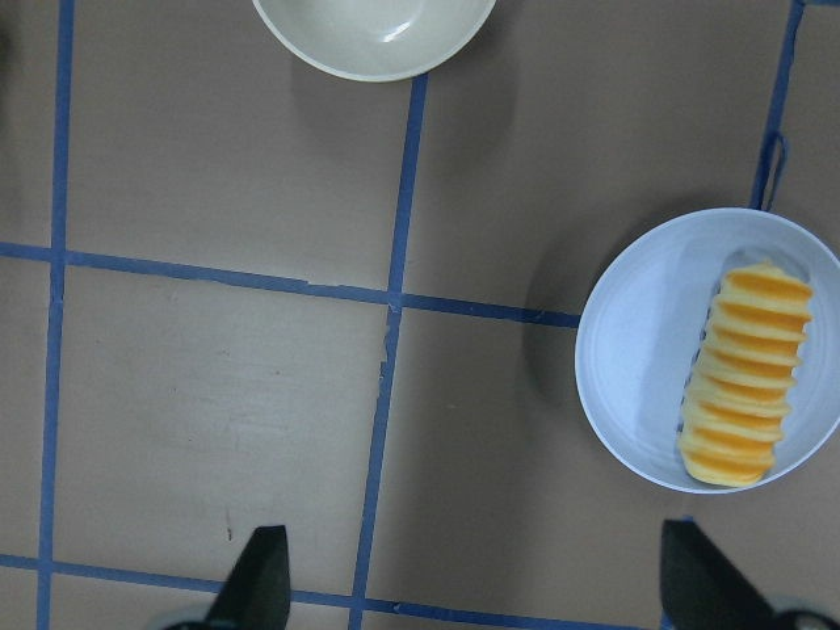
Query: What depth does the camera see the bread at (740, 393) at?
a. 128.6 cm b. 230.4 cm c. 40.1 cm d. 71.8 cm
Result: c
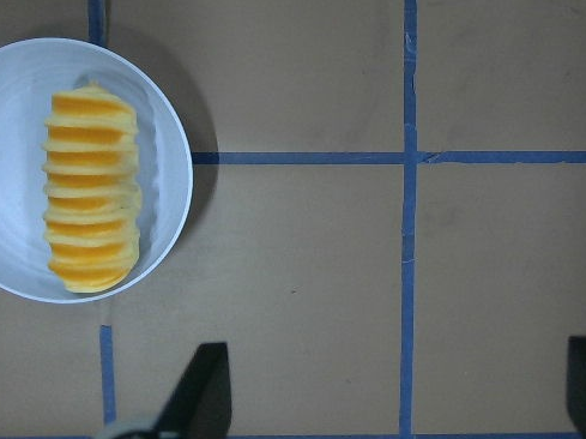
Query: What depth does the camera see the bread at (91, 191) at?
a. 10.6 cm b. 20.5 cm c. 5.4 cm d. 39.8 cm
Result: d
